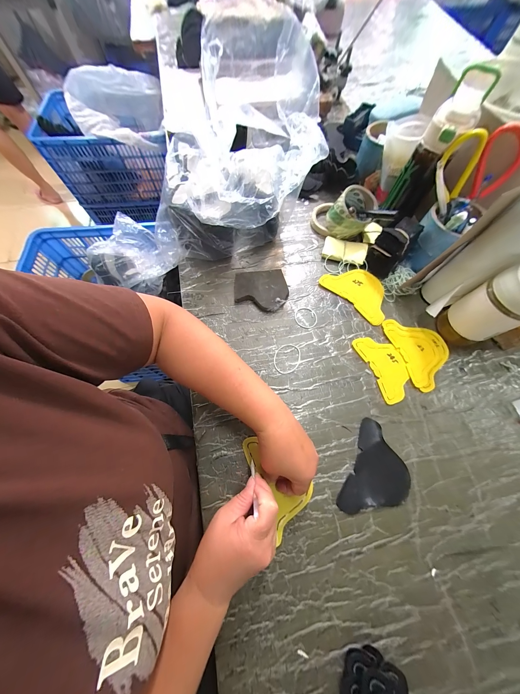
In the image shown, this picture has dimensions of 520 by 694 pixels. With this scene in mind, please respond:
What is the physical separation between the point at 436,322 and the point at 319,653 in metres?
0.535

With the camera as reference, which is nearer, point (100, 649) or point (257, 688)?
point (100, 649)

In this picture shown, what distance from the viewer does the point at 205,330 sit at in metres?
0.300

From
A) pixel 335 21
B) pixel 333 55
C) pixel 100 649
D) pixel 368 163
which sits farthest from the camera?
pixel 335 21

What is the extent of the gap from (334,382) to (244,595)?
0.321m

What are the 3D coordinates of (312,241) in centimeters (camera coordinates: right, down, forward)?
(12.2, -24.7, 51.5)

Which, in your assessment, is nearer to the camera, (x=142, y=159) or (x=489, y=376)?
(x=489, y=376)

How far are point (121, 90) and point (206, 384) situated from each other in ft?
5.003

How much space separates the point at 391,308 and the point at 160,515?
50.2 cm

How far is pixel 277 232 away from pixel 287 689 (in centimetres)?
71.0

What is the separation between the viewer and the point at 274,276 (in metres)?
0.458

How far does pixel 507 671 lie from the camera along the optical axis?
26.5 centimetres

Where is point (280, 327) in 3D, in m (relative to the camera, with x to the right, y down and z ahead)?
(0.040, -0.038, 0.435)

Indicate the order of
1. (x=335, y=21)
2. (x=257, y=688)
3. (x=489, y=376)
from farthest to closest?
(x=335, y=21) → (x=489, y=376) → (x=257, y=688)

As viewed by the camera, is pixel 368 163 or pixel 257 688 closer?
pixel 257 688

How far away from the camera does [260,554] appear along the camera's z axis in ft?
0.729

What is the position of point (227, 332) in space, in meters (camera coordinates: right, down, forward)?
(-0.062, -0.027, 0.427)

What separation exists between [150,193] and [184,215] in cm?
103.2

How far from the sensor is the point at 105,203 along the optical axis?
1.187 metres

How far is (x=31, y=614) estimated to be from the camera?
131mm

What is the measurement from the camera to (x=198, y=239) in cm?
42.7

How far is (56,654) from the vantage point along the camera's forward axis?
137 millimetres

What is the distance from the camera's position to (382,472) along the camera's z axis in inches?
13.48
